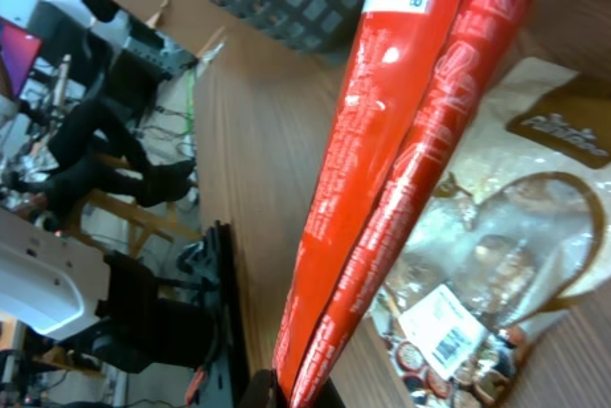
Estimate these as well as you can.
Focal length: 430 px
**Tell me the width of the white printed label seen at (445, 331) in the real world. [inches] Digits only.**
1.7

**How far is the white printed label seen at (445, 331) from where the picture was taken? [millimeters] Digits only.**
258

